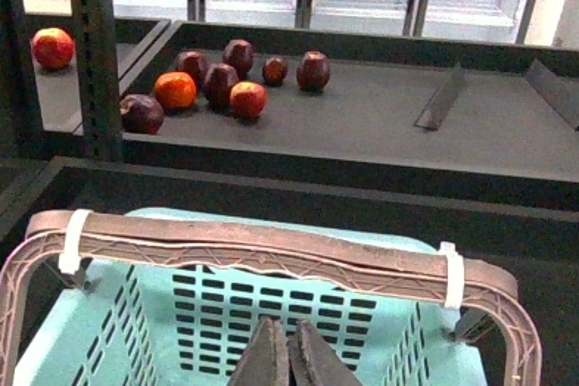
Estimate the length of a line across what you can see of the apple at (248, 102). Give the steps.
Physical size ~ 7.7 cm
Edge pixels: (248, 81), (248, 118)
Size in pixels = 118 - 81 = 37 px
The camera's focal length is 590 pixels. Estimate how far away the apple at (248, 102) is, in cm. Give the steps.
Distance = focal length * physical size / size in pixels = 590 * 7.7 / 37 = 122.8 cm
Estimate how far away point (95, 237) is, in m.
0.318
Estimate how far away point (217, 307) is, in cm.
53.6
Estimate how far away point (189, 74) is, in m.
1.346
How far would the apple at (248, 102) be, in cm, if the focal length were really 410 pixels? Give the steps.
Distance = focal length * physical size / size in pixels = 410 * 7.7 / 37 = 85.3 cm
